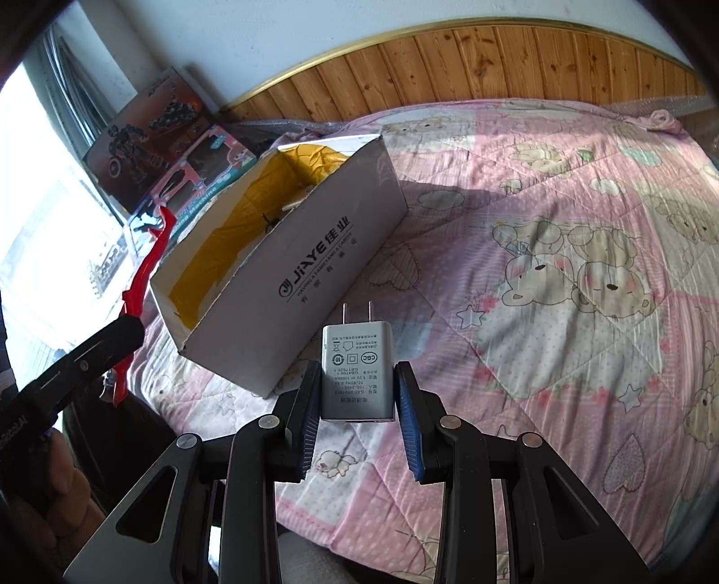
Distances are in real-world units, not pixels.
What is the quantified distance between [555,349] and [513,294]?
0.07 meters

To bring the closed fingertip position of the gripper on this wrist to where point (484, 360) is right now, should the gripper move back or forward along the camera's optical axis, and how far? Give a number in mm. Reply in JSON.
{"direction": "forward", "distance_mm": 88}

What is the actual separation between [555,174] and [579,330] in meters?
0.25

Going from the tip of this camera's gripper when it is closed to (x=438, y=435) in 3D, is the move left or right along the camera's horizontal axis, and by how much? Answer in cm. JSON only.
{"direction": "right", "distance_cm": 2.4}

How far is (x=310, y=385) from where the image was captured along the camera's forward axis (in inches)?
3.90

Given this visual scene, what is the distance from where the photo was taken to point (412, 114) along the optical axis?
55.7 cm

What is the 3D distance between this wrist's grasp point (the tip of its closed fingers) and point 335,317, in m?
0.18

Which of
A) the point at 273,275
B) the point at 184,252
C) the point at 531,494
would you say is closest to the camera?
the point at 531,494

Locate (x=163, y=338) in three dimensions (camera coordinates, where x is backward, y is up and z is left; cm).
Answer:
(-43.9, -8.0, 37.2)

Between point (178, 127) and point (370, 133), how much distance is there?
0.65 metres

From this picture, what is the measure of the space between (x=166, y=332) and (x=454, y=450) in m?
0.56

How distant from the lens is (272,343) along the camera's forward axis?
263mm

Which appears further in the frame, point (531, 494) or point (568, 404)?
point (568, 404)

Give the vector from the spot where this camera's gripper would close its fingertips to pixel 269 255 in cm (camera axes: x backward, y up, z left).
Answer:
(-10.1, 7.3, 7.6)

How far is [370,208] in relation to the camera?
305 millimetres

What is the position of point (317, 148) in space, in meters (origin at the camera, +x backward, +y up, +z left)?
(-0.356, 0.214, 0.055)

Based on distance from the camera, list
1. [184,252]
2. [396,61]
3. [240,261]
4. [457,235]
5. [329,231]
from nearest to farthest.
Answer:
[329,231]
[457,235]
[184,252]
[240,261]
[396,61]

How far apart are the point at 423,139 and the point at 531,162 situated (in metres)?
0.23

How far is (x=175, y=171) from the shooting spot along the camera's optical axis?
689 mm

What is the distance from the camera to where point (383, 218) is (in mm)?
328

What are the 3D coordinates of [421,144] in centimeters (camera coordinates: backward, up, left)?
(-46.8, 29.5, -12.6)

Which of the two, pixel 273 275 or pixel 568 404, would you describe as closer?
pixel 568 404

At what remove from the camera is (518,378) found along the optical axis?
19.5cm

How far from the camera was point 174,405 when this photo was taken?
1.076 ft

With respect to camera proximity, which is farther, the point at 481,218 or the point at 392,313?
the point at 481,218

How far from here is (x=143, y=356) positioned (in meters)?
0.43

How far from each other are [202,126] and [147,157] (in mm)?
217
